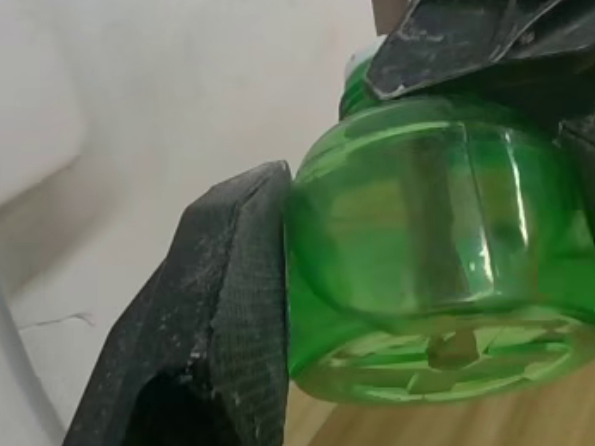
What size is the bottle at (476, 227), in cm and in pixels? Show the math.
Real size ≈ 4.2 cm
Endpoints: (285, 233), (588, 224)
Size in the image = √((588 - 285)² + (233 - 224)²) = 303 px
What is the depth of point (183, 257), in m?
0.076
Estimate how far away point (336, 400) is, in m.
0.104
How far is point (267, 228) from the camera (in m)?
0.091
